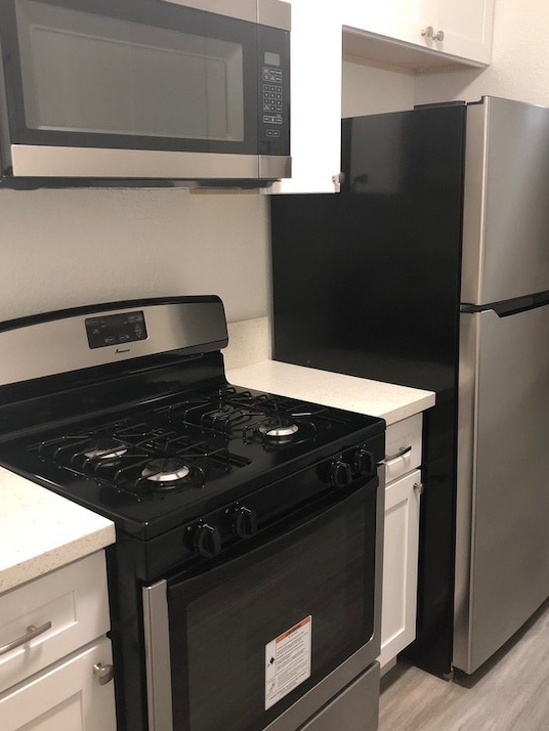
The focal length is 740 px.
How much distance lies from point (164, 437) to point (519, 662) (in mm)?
1390

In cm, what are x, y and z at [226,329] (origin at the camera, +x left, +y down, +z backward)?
(13, -10, -205)

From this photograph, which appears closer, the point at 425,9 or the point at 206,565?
the point at 206,565

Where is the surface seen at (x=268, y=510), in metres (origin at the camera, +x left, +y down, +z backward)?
(0.01, 0.28, -1.44)

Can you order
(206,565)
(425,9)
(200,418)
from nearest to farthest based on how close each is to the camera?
(206,565), (200,418), (425,9)

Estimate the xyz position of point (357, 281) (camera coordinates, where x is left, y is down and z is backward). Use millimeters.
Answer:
(-237, -240, -2091)

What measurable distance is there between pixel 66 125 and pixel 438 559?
148 centimetres

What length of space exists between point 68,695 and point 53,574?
0.75 feet

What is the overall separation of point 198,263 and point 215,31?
73cm

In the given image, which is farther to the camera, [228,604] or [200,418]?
[200,418]

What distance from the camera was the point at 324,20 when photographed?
1.79 metres

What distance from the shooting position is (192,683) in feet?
4.39

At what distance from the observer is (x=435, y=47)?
2.19m

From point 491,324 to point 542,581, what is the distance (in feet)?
3.32

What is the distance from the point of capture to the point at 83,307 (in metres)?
1.72

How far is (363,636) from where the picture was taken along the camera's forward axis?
178 cm

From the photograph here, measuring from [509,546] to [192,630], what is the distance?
119 cm

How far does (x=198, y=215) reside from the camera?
2083 mm

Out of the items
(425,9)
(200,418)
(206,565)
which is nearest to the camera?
(206,565)

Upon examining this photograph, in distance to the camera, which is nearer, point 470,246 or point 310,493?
point 310,493

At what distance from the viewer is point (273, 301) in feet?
7.66

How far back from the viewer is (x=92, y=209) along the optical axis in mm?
1815

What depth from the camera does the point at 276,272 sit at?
7.57 feet
